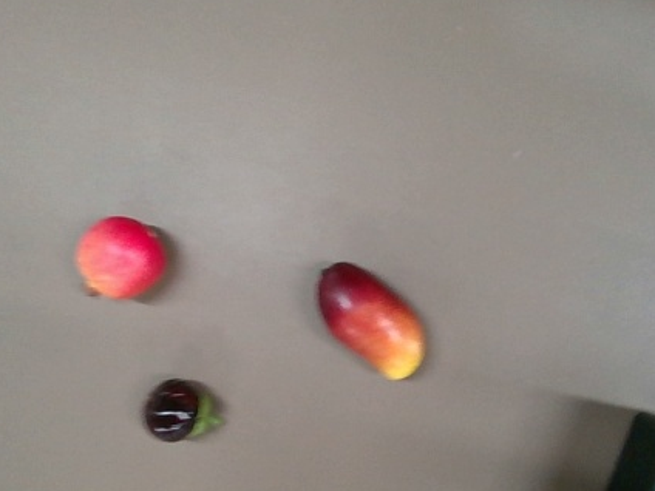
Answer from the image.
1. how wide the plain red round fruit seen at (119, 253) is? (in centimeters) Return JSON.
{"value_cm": 7.8}
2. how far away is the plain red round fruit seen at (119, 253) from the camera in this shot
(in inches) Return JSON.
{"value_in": 21.7}
